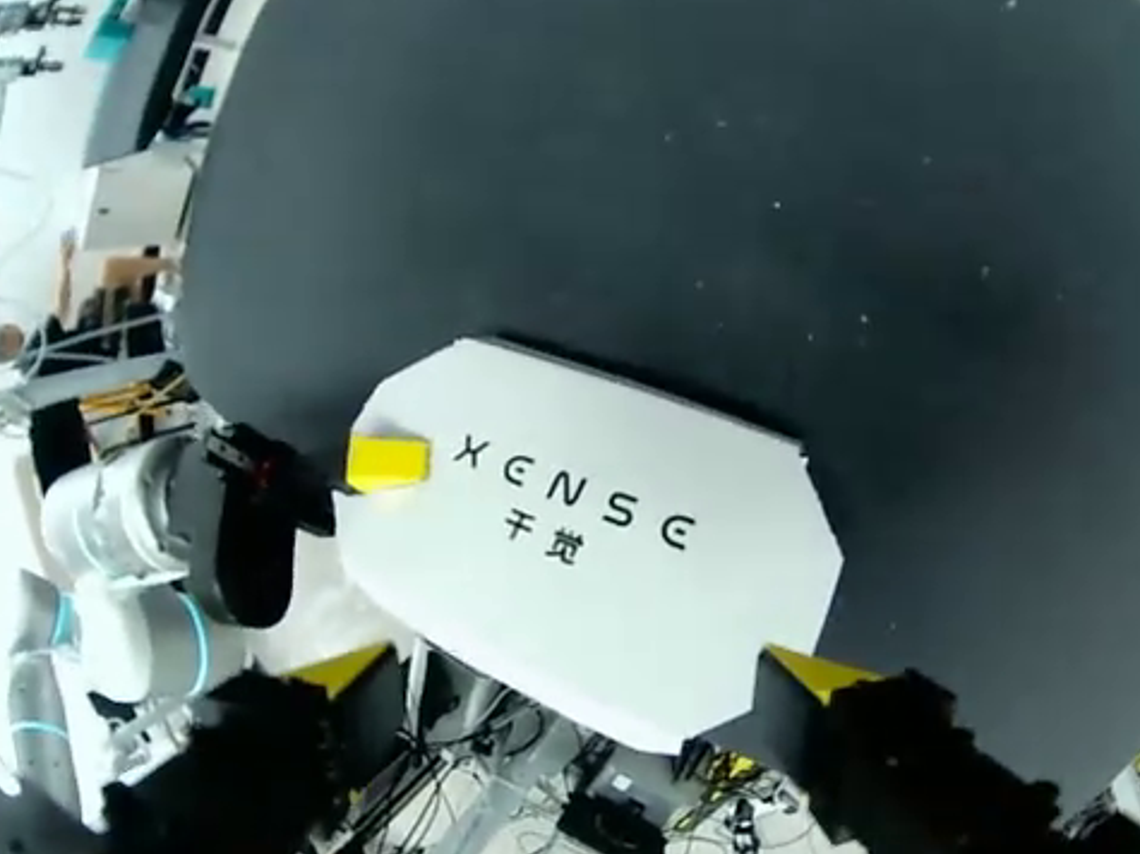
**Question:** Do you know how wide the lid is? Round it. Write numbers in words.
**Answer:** six inches

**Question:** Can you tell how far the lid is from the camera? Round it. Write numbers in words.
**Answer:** nine inches

